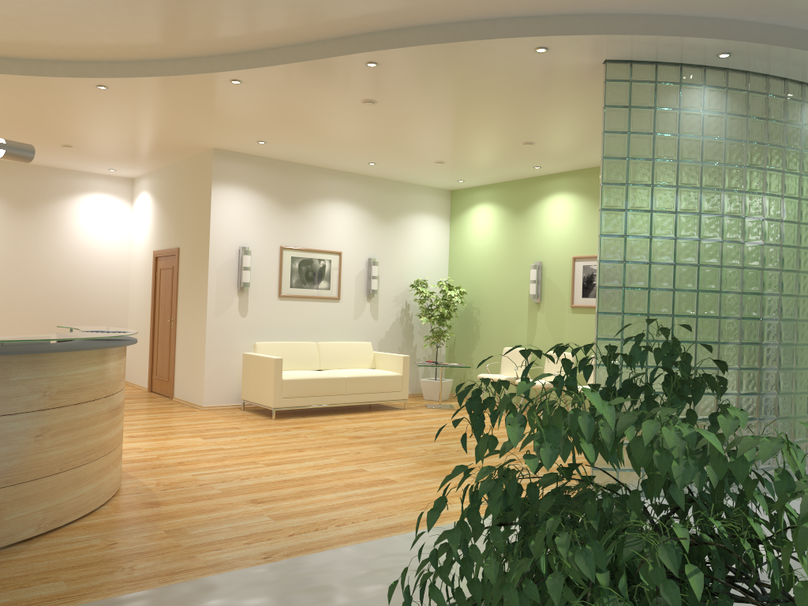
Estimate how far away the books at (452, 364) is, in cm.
992.6
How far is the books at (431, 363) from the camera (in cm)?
1001.8
